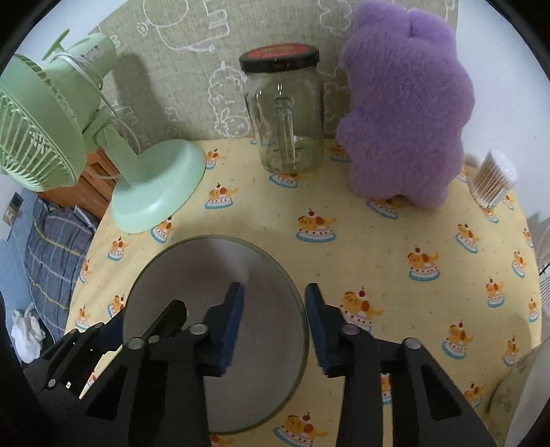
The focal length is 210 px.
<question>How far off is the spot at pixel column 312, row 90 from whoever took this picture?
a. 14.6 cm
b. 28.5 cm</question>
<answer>a</answer>
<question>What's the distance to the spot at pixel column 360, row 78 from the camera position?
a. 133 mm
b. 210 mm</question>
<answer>a</answer>
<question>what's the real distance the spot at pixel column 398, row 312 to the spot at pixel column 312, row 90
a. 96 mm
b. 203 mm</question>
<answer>b</answer>
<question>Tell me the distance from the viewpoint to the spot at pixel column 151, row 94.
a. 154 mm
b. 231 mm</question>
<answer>b</answer>
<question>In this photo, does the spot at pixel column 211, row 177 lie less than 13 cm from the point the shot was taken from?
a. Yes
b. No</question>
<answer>b</answer>
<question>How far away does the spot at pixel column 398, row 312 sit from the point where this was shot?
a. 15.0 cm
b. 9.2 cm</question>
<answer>a</answer>
